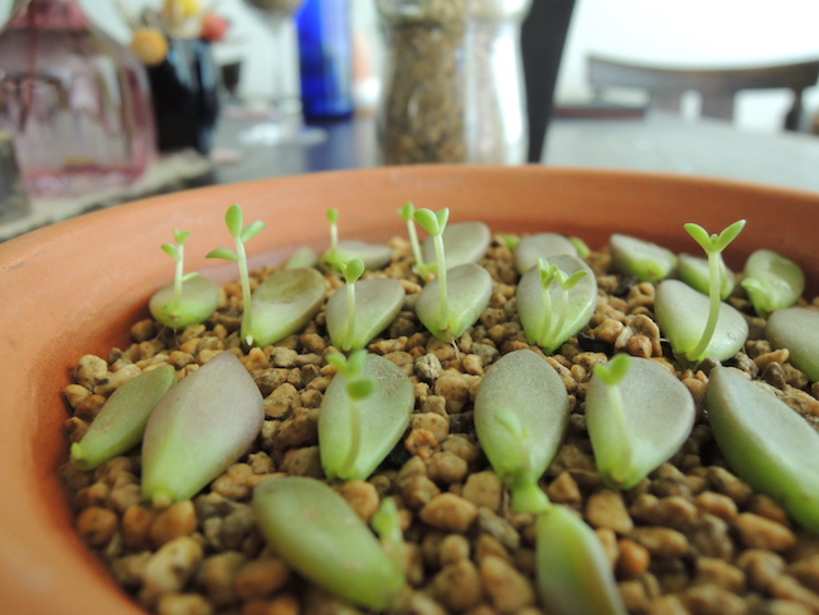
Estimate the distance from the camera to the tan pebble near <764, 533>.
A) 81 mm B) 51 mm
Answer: A)
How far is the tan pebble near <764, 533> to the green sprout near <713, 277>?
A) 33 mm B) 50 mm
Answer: A)
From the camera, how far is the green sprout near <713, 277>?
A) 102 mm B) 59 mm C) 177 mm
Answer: A)
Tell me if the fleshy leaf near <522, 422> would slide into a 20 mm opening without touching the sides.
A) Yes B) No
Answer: A)
